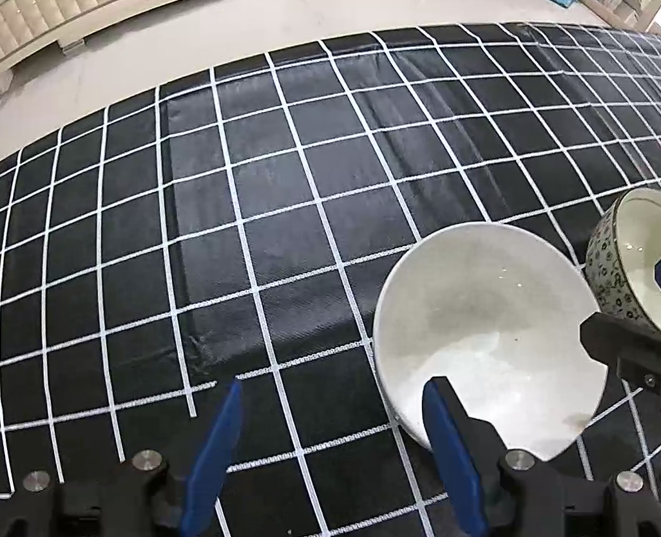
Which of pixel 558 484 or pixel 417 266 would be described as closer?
pixel 558 484

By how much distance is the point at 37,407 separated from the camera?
188 millimetres

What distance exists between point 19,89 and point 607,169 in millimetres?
1649

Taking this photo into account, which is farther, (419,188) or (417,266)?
(419,188)

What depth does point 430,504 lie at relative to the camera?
0.171 m

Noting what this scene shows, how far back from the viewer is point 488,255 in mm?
178

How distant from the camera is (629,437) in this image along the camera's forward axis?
177mm

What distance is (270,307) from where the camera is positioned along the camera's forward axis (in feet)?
0.709

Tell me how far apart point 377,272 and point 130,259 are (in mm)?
155

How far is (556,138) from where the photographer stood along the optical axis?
271 millimetres

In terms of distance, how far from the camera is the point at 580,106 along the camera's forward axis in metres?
0.290

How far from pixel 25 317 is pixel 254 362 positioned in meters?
0.172

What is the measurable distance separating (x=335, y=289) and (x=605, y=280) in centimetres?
15.3

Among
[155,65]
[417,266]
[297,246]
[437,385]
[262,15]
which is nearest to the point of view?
[437,385]

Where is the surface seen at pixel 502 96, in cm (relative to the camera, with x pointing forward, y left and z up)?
(28.8, -14.5, 14.5)

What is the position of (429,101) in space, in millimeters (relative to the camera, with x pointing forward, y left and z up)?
(282, -77, 130)

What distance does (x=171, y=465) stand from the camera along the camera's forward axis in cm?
7.4

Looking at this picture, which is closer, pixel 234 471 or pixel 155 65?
pixel 234 471

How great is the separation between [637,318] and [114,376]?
289mm

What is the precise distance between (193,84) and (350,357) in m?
0.255

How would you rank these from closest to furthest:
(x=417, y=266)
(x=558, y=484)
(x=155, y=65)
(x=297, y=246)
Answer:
(x=558, y=484) → (x=417, y=266) → (x=297, y=246) → (x=155, y=65)

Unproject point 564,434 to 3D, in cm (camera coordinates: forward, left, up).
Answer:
(13.5, -9.9, -7.0)

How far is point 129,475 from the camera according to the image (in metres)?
0.067
